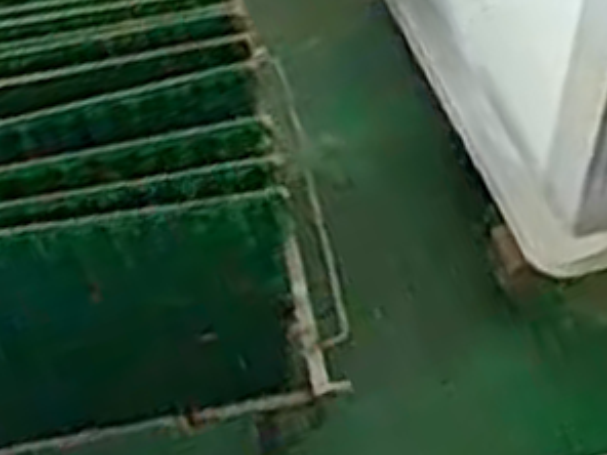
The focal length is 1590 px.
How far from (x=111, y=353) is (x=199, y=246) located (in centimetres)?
13.5

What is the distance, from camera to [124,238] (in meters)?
1.503

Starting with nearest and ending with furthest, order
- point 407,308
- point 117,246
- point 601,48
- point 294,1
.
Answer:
point 601,48
point 117,246
point 407,308
point 294,1

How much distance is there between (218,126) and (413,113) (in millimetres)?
592

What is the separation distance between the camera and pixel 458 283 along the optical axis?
1828mm

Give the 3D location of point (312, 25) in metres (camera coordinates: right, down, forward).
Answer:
(0.012, -0.262, 2.073)

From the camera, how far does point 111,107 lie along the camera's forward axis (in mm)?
1418

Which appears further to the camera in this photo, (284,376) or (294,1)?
(294,1)

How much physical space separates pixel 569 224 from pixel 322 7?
59.8 centimetres

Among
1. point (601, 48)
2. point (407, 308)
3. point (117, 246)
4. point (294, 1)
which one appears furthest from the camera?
point (294, 1)

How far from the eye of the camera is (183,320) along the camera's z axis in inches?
59.93

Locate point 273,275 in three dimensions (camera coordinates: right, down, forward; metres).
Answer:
(-0.028, 0.046, 1.513)

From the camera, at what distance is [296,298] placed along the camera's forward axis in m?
1.513

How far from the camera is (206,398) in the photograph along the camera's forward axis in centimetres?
152.7

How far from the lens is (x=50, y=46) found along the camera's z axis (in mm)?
1421

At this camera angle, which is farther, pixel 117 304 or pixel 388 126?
pixel 388 126

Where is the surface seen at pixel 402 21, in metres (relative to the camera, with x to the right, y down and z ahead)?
(0.119, -0.248, 1.921)

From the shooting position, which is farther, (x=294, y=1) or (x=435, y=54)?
(x=294, y=1)

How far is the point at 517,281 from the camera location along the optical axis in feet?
5.780

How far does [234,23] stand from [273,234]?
0.677 feet

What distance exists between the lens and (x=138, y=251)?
4.960 ft

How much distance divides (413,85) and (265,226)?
1.664 ft

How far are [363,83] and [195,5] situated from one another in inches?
22.74
